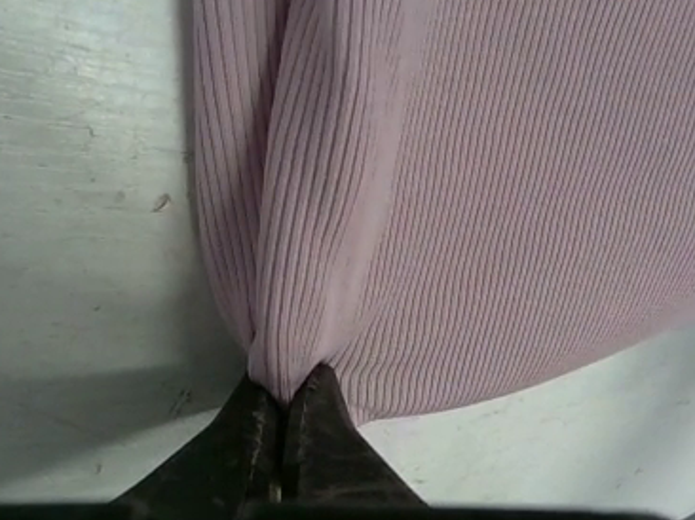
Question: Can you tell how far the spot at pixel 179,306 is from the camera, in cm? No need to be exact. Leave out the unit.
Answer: 13

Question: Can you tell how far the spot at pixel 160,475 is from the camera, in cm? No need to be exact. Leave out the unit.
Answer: 9

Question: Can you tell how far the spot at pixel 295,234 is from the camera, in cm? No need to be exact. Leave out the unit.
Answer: 12

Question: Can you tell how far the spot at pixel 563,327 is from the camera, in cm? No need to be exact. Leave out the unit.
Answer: 18

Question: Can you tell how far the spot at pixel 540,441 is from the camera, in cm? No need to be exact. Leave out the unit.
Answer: 28

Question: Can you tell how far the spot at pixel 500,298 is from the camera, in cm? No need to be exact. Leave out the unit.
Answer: 16

